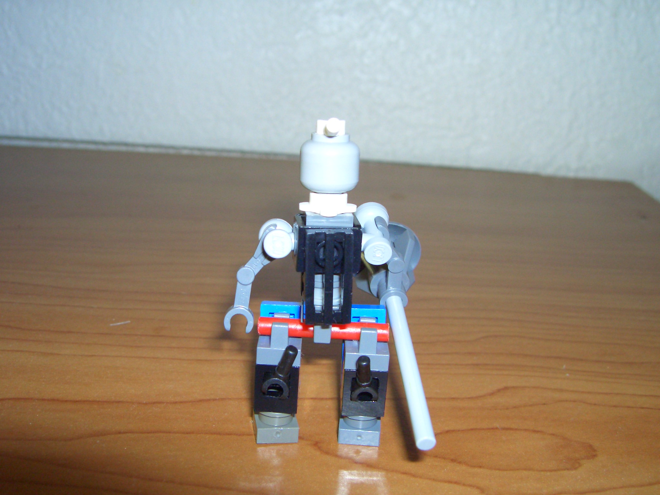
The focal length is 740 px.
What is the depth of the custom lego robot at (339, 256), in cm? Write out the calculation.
Endpoints: (318, 120), (342, 443)
True span ~ 6.0 cm
Apparent span = sqrt((342 - 318)**2 + (443 - 120)**2) = 324 px
Depth = focal length * true span / apparent span = 740 * 6.0 / 324 = 13.7 cm
